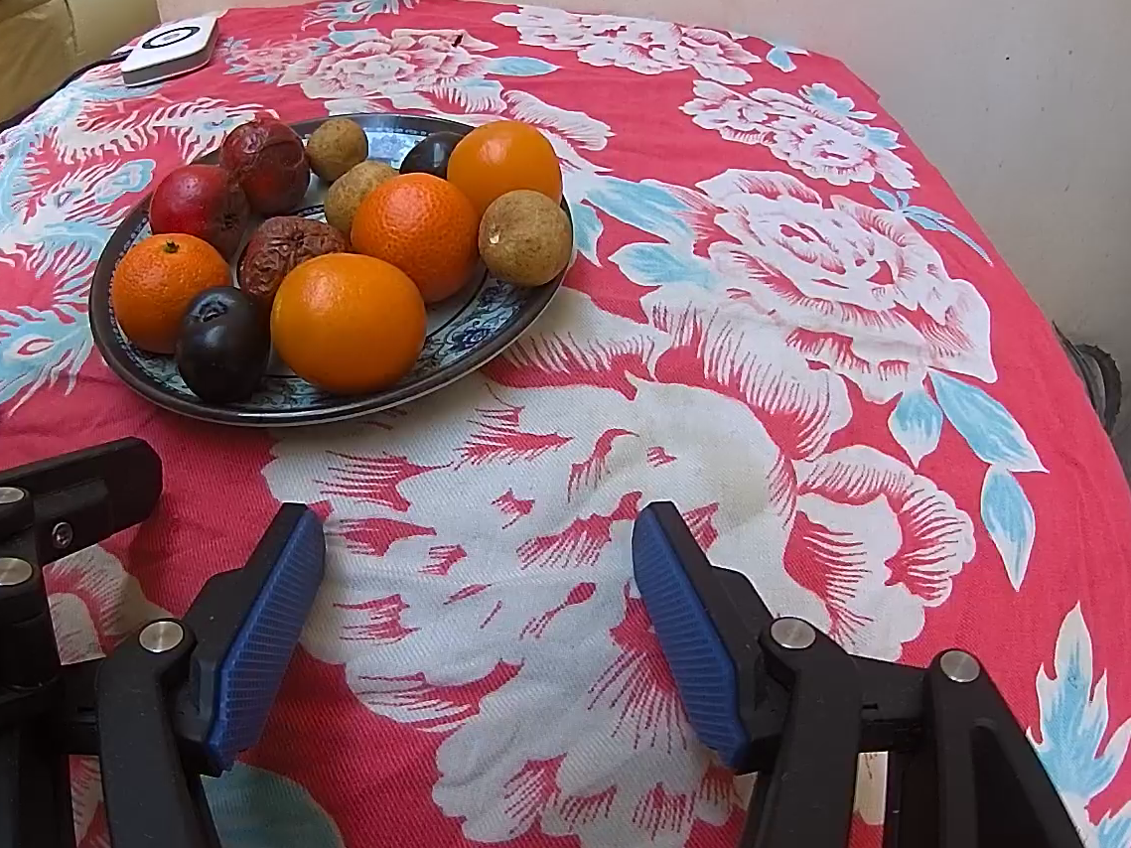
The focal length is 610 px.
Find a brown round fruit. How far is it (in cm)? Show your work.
Pixel: (526, 234)
Opposite edges: (525, 190), (525, 285)
Apparent size = 285 - 190 = 95 px
Actual size ≈ 2.4 cm
Depth = focal length · actual size / apparent size = 610 · 2.4 / 95 = 15.4 cm
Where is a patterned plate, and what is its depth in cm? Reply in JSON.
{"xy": [289, 400], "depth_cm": 14.0}
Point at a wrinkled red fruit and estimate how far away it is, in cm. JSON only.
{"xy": [267, 158], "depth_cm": 18.1}
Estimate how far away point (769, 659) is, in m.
0.069
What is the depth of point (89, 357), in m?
0.158
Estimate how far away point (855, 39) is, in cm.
35.1
